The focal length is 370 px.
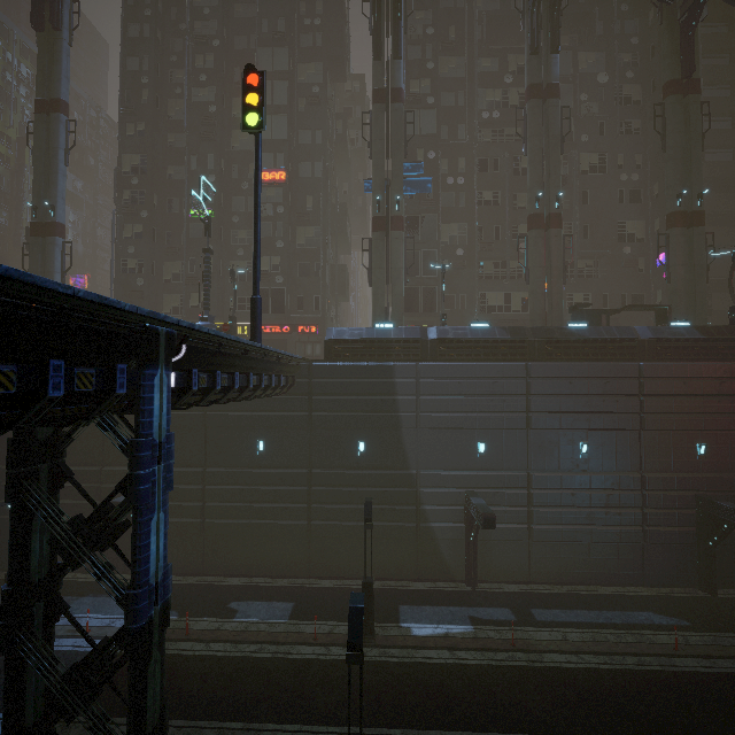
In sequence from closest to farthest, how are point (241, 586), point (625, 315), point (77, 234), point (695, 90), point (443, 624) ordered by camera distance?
point (443, 624) → point (241, 586) → point (695, 90) → point (625, 315) → point (77, 234)

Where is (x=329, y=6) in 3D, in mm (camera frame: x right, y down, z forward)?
(-3481, -32679, 33250)

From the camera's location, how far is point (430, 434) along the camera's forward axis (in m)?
20.4

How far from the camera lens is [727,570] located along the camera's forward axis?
1952 centimetres

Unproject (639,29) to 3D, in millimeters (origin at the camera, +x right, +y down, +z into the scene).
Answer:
(23558, -29335, 31875)

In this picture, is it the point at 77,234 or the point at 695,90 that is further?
the point at 77,234

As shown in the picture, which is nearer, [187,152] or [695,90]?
[695,90]

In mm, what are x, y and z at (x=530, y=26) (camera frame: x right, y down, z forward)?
(11069, -23193, 25031)

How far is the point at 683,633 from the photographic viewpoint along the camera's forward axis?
52.3ft

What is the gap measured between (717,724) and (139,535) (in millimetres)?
18162

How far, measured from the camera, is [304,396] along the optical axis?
20.6 meters

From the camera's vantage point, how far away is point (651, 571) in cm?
1967

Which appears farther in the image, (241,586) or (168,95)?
(168,95)

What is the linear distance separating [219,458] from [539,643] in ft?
57.9

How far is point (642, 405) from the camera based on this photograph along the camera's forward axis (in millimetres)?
19859

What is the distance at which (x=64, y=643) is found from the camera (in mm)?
15242

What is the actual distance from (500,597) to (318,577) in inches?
378

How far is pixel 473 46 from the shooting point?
31.8m

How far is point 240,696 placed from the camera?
12703 millimetres

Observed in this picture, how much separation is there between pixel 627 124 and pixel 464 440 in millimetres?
32388

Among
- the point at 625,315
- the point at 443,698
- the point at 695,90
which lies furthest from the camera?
the point at 625,315

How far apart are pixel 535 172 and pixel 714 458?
20174 millimetres

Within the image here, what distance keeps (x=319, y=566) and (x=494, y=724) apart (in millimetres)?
10984
